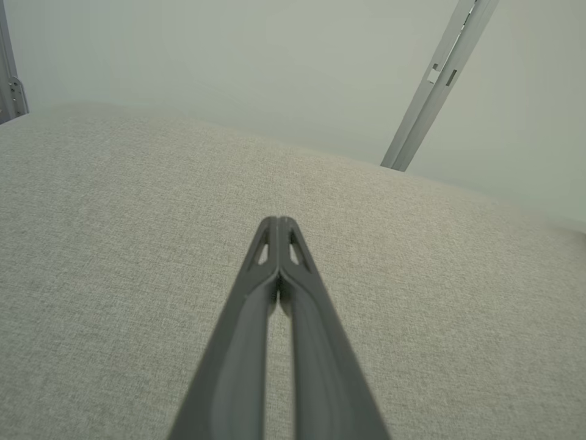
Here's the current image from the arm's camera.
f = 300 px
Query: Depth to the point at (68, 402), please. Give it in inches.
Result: 5.5 in
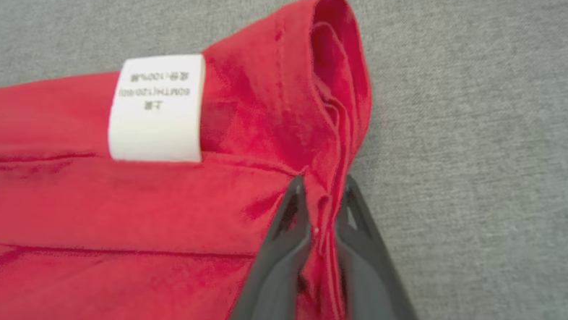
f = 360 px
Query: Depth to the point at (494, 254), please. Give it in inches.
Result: 3.9 in
